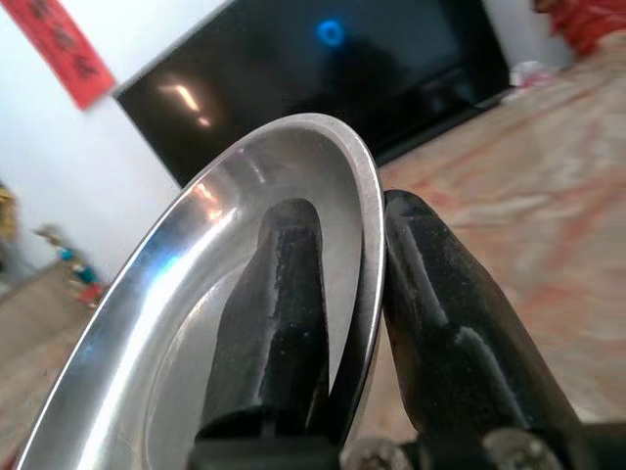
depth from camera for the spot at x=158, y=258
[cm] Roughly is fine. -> 22 centimeters
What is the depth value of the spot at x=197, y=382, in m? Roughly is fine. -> 0.17 meters
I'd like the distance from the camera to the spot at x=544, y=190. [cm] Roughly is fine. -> 39 centimeters
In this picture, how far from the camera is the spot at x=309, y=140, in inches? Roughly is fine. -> 6 inches
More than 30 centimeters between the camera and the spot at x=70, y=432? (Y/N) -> N
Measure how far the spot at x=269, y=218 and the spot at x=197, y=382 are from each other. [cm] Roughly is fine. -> 11 centimeters
